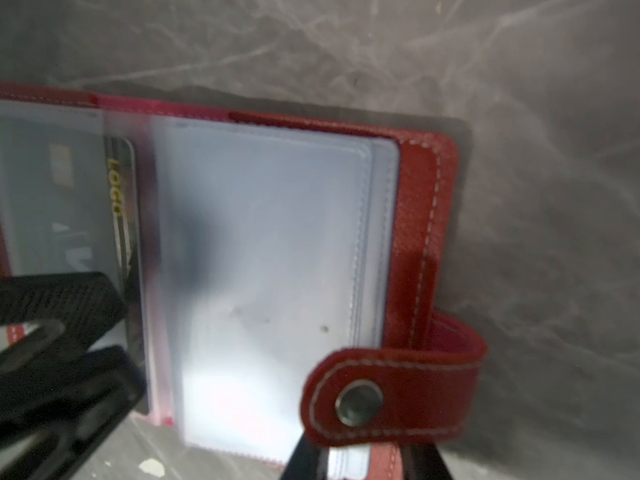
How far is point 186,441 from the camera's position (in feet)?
0.40

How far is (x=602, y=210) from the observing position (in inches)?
2.48

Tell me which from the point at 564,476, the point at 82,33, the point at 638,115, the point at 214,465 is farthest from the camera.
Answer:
the point at 214,465

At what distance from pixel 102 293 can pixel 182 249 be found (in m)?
0.03

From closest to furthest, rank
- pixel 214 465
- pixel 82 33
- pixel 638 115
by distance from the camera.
pixel 638 115, pixel 82 33, pixel 214 465

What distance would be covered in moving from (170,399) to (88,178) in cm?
6.9

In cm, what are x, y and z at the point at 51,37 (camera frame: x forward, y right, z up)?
(10.7, -7.7, 5.5)

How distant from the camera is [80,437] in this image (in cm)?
8.1

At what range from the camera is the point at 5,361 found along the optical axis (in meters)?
0.09

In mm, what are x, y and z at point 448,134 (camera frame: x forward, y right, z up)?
(71, 29, 22)

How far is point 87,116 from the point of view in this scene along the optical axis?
4.01 inches

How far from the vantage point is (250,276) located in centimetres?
9.4

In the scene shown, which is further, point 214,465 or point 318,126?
point 214,465

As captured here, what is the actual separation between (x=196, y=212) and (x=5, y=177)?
67 millimetres

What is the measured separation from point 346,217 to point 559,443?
0.08 metres

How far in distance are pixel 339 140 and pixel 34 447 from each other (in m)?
0.09

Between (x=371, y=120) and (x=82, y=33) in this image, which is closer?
(x=371, y=120)

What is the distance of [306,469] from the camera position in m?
0.07

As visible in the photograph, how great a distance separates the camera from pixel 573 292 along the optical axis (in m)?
0.07

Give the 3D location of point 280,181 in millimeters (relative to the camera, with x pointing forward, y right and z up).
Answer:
(86, -9, 14)

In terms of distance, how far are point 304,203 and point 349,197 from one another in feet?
0.04

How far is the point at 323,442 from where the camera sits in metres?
0.07

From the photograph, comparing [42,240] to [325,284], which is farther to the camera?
[42,240]
